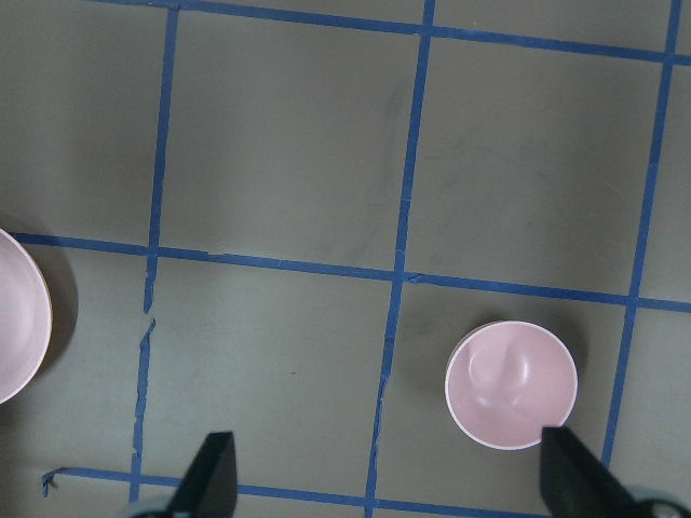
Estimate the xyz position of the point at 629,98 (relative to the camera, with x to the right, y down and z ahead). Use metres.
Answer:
(0.273, -0.156, 0.481)

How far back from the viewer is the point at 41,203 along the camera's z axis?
0.488 metres

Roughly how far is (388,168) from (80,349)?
35.6 centimetres

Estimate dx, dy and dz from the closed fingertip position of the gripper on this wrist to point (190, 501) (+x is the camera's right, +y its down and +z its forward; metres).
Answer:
(-0.047, -0.005, -0.050)

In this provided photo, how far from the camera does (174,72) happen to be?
1.566 ft

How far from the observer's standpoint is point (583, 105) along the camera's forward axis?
1.580 feet

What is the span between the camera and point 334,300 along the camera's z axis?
1.640 ft

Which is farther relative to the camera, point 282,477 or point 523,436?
point 282,477

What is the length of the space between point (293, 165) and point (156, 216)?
143 mm

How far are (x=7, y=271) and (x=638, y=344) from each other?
633 mm

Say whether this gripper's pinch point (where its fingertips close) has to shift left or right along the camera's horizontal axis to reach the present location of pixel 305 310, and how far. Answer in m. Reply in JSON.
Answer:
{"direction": "left", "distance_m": 0.054}

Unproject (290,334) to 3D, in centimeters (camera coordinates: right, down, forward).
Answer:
(-5.6, 7.4, 50.3)

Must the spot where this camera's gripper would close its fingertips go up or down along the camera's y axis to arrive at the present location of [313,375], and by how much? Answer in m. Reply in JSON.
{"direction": "down", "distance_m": 0.058}

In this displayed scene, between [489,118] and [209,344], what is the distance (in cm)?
35.4

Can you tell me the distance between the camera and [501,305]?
1.648 feet

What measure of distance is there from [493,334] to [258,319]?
0.235 meters

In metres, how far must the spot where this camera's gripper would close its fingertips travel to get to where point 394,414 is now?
0.368

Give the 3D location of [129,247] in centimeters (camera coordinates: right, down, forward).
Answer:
(-21.4, -1.3, 49.3)

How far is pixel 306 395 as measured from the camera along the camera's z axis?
0.509 metres

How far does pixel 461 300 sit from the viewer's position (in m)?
0.501

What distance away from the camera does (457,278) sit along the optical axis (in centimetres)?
49.9

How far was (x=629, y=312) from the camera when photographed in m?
0.502

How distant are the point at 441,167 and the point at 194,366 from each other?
1.032 feet
